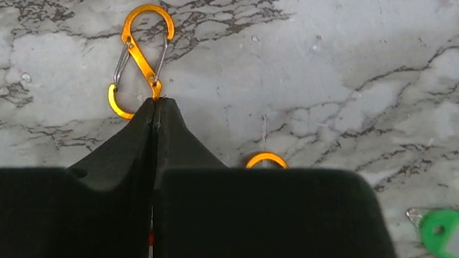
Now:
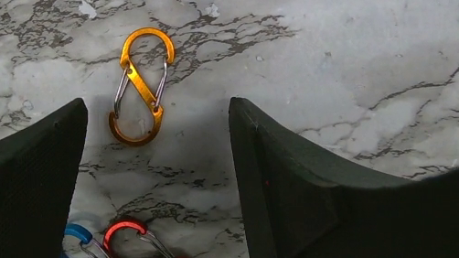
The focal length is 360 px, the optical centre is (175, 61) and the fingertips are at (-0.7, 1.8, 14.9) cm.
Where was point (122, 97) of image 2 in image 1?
[122, 71]
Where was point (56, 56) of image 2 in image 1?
[57, 30]
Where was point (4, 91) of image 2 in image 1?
[2, 63]
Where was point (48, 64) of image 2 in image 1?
[48, 38]
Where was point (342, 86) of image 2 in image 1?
[331, 68]
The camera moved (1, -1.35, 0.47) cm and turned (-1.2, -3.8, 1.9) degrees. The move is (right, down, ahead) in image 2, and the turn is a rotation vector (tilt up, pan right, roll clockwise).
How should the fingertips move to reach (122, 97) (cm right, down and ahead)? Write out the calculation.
Same point in image 1: (122, 71)
Lens distortion: small
Without the rotation = (122, 71) rotated by (1.2, 3.8, -1.9) degrees = (146, 65)
Shift in y = 65 − 97 = -32 px
Pixels from centre = 65 − 61 = 4 px
Depth = (focal length × move down − pixels from centre × move ahead) / shift = (360 × (-1.35) − 4 × 0.47) / (-32) = (-486 − 1.88) / (-32) = -487.88 / (-32) = 15.2 cm
Right of the camera = (x − centre x) × depth / focal length = (122 − 175) × 15.2 / 360 = -2.2 cm
Down from the camera = (y − centre y) × depth / focal length = (97 − 61) × 15.2 / 360 = 1.5 cm
From the fingertips = (right, down, depth) − fingertips = (-2.2, 1.5, 15.2) − (-0.7, 1.8, 14.9) = (-1.5, -0.3, 0.3) cm
Between the fingers? yes
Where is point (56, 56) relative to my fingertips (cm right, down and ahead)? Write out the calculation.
Same point in image 1: (57, 30)
Lens distortion: small
Without the rotation = (57, 30) rotated by (1.2, 3.8, -1.9) degrees = (82, 27)
Shift in y = 27 − 56 = -29 px
Pixels from centre = 27 − 61 = -34 px
Depth = (focal length × move down − pixels from centre × move ahead) / shift = (360 × (-1.35) − (-34) × 0.47) / (-29) = (-486 − (-15.98)) / (-29) = -470.02 / (-29) = 16.2 cm
Right of the camera = (x − centre x) × depth / focal length = (56 − 175) × 16.2 / 360 = -5.4 cm
Down from the camera = (y − centre y) × depth / focal length = (56 − 61) × 16.2 / 360 = -0.2 cm
From the fingertips = (right, down, depth) − fingertips = (-5.4, -0.2, 16.2) − (-0.7, 1.8, 14.9) = (-4.7, -2.0, 1.3) cm
Between the fingers? no
